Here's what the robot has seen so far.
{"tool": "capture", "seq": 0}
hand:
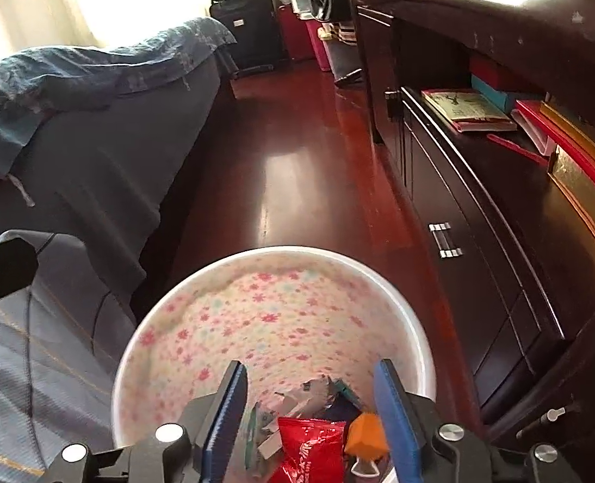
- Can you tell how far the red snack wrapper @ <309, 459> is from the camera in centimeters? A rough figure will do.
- 29cm
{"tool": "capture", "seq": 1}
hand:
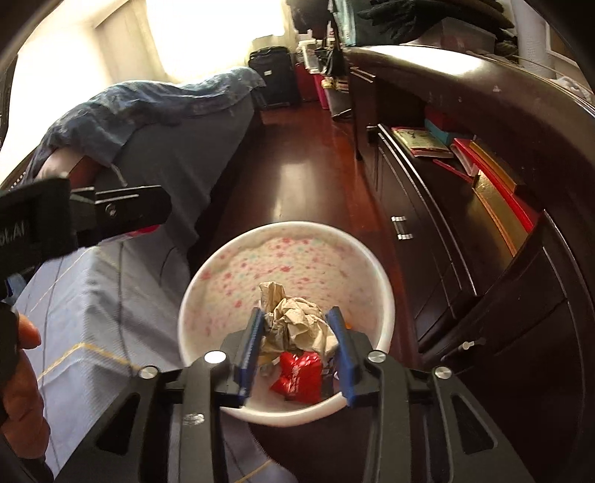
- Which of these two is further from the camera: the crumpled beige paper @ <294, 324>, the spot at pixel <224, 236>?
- The spot at pixel <224, 236>
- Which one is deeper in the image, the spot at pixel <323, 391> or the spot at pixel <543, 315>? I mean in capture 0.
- The spot at pixel <323, 391>
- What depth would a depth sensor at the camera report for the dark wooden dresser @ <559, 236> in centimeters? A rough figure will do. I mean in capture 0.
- 29cm
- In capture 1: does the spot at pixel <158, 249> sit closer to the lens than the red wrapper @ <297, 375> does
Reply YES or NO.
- NO
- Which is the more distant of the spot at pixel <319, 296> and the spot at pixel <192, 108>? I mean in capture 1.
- The spot at pixel <192, 108>
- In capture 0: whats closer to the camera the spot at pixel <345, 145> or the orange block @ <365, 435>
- The orange block @ <365, 435>
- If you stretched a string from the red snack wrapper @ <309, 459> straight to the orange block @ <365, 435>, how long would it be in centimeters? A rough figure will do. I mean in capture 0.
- 7cm
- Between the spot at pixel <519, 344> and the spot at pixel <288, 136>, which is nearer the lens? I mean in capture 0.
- The spot at pixel <519, 344>
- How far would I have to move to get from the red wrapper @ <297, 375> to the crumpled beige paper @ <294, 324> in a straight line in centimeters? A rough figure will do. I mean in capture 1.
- 26cm
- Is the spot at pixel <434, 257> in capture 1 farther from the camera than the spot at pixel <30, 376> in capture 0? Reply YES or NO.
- YES
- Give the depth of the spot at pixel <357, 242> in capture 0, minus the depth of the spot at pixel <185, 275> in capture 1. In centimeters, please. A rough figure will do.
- 27cm
